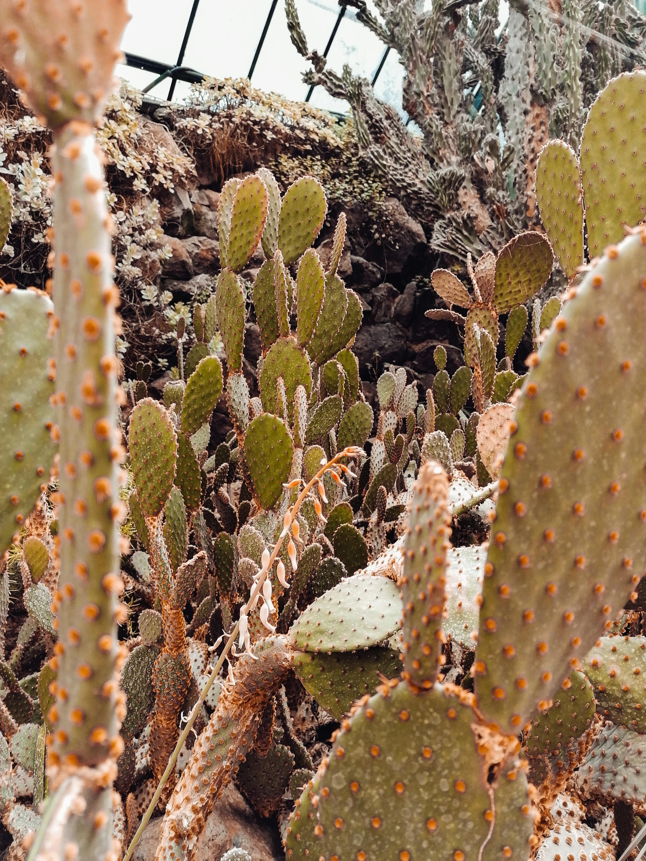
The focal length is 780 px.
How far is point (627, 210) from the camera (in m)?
1.068
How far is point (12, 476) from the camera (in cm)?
67.5
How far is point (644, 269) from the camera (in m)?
0.584
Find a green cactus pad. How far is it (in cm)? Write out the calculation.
Location: (425, 576)
Opposite edges: (418, 686), (432, 461)
Apparent size = sqrt((432 - 418)**2 + (686 - 461)**2) = 225 px
Physical size ~ 16.3 cm
Distance = focal length * physical size / apparent size = 780 * 16.3 / 225 = 56.5 cm
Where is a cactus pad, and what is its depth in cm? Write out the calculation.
Location: (561, 204)
Opposite edges: (553, 140), (570, 278)
Apparent size = sqrt((570 - 553)**2 + (278 - 140)**2) = 139 px
Physical size ~ 21.8 cm
Distance = focal length * physical size / apparent size = 780 * 21.8 / 139 = 122.3 cm
